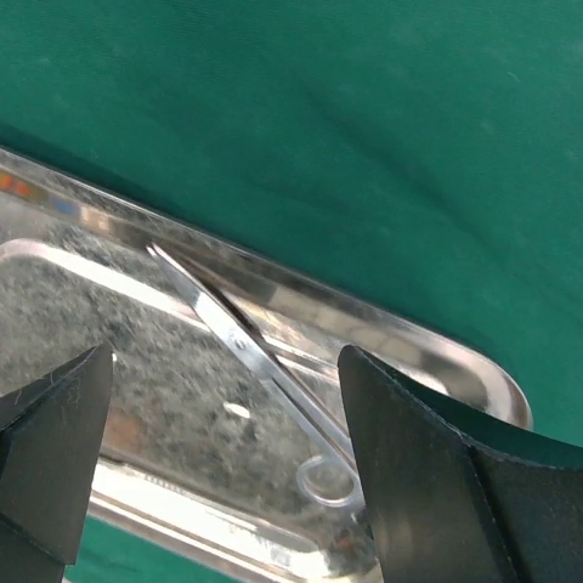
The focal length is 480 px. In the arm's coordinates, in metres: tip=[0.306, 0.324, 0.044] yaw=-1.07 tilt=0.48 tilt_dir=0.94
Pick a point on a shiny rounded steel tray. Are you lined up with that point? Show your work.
Shiny rounded steel tray: at (18, 266)
Spot straight below the gripper: (241, 317)
Error right in the image ≈ -0.088 m
Error up in the image ≈ 0.012 m
Image right, in the arm's axes = (cos(yaw), sin(yaw)) = (cos(-1.07), sin(-1.07)) = (0.480, -0.877)
Image up, in the arm's axes = (-sin(yaw), cos(yaw)) = (0.877, 0.480)
Move = error right · image right + error up · image up = -0.088 · (0.480, -0.877) + 0.012 · (0.877, 0.480) = (-0.032, 0.083) m
Goal = tip + move = (0.306, 0.324) + (-0.032, 0.083) = (0.274, 0.407) m
Distance to move = √((-0.032)² + 0.083²) = 0.089 m
Lined up (within 0.02 m)? 0.089 ≥ 0.02, so no
